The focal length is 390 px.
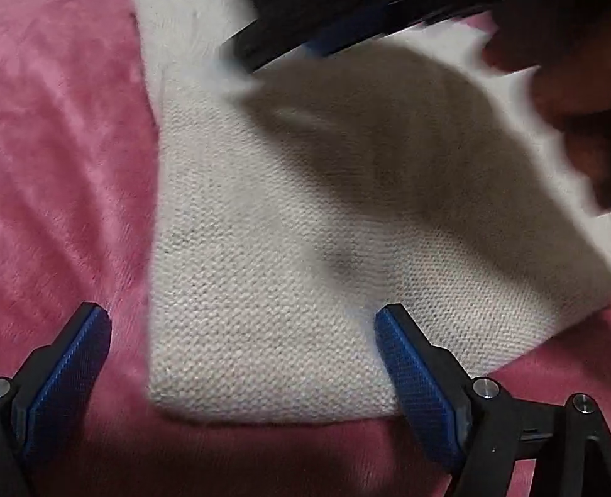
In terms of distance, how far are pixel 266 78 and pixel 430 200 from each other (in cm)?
8.8

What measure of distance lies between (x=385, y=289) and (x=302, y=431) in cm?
5.2

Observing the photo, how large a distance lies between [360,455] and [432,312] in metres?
0.052

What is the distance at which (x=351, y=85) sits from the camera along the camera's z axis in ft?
0.558

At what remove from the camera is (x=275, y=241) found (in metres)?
0.120

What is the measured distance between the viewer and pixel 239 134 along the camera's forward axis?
0.456 feet

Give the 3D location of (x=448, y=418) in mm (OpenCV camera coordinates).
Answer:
(31, 36, 73)

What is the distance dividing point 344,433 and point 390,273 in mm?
55

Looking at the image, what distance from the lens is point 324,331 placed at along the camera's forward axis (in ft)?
0.356

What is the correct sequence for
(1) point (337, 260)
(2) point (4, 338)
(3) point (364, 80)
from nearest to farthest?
(2) point (4, 338)
(1) point (337, 260)
(3) point (364, 80)

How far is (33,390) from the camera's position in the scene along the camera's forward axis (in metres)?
0.063

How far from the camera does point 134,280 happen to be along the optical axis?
0.109 metres

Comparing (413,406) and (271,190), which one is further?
(271,190)

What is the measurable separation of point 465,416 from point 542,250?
0.355 ft

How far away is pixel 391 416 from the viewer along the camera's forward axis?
10.5 cm

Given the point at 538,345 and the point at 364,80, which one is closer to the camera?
the point at 538,345

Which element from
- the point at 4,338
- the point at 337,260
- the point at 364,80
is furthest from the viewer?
the point at 364,80

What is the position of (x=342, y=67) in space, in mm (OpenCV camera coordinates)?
(21, -89, 176)

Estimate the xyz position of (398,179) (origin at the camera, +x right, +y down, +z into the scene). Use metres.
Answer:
(0.038, -0.027, 0.150)

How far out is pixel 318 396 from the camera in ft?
0.327

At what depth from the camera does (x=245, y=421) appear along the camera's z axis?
0.095 m

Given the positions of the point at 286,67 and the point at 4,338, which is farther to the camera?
the point at 286,67

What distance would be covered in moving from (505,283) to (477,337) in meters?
0.029
